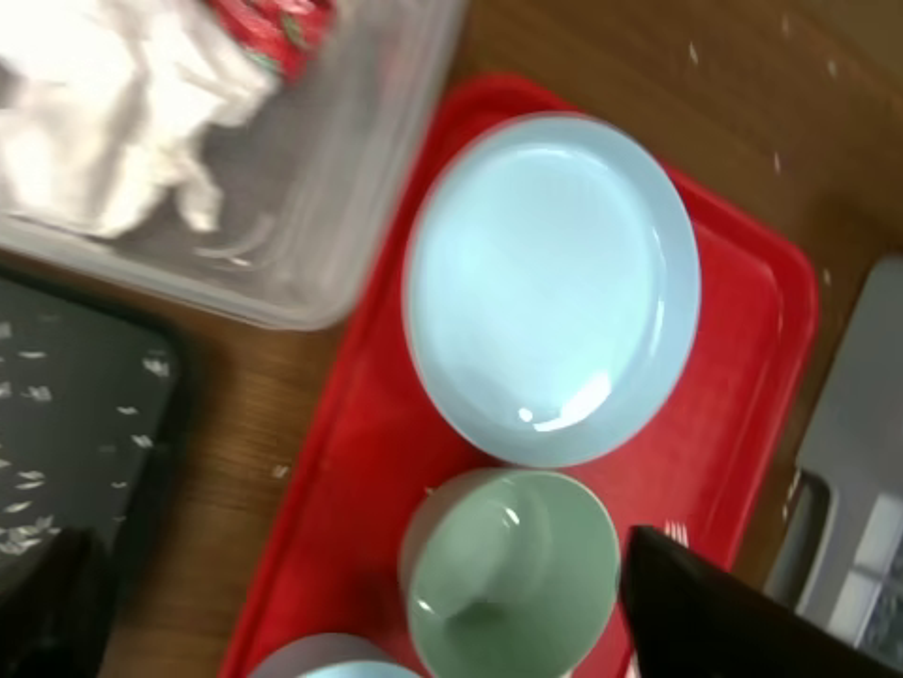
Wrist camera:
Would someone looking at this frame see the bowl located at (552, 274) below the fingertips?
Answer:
no
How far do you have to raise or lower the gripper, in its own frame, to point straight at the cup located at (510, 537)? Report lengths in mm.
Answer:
182 down
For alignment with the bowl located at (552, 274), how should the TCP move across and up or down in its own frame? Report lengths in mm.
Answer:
103 to the right / 45 down
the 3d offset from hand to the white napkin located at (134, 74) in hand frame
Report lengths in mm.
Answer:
93 to the left / 61 up / 194 forward
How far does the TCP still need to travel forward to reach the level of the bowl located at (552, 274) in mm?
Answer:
253
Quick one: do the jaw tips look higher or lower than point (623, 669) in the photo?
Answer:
higher
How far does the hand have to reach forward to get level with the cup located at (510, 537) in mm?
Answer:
193
